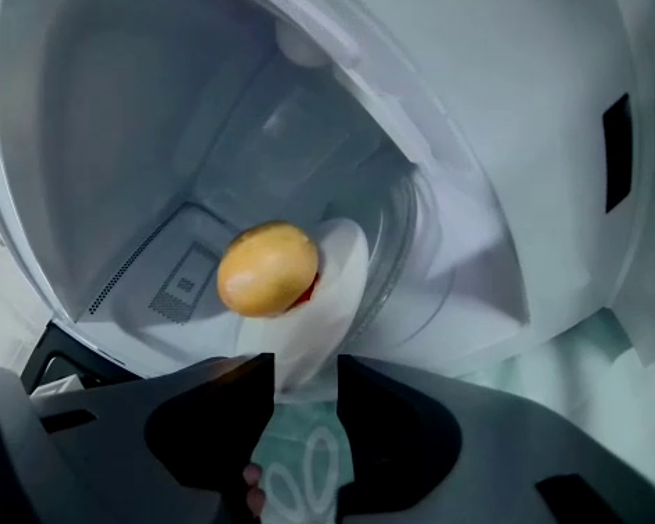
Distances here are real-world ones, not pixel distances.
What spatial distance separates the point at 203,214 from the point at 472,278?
1.186ft

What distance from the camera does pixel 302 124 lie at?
0.779ft

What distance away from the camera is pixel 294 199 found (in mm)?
313

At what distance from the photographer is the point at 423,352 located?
85 millimetres

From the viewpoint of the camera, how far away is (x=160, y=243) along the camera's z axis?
0.24 metres

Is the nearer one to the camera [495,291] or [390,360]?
[495,291]

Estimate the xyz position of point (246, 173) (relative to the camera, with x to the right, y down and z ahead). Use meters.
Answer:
(-0.120, -0.134, 0.284)

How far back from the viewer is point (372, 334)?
0.11 m

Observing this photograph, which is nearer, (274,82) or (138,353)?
(138,353)

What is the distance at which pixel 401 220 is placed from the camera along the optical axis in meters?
0.13

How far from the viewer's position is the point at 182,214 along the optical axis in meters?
0.28

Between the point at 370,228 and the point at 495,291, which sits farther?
the point at 370,228

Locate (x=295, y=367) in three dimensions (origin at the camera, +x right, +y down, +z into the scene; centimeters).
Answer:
(-2.1, 7.1, 13.2)

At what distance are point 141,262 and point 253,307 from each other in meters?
0.19

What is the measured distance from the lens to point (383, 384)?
69mm

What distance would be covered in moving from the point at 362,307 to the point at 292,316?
0.177 ft

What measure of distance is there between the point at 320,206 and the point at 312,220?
0.071ft
